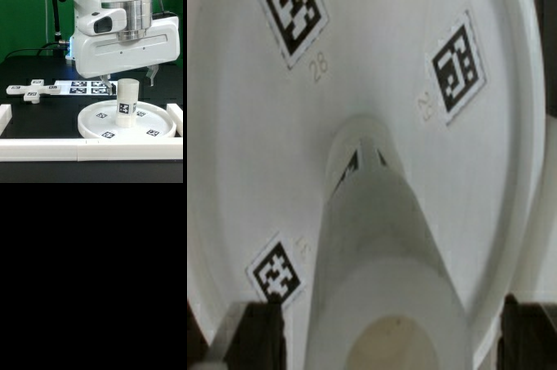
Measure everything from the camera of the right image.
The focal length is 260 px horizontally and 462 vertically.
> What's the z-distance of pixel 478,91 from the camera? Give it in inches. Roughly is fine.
6 inches
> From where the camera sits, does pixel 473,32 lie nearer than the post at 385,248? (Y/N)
N
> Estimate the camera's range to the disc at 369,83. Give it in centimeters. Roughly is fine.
15 centimeters
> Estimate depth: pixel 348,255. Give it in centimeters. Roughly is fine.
6 centimeters
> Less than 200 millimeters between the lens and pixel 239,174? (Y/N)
Y
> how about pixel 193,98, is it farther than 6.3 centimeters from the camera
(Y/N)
Y
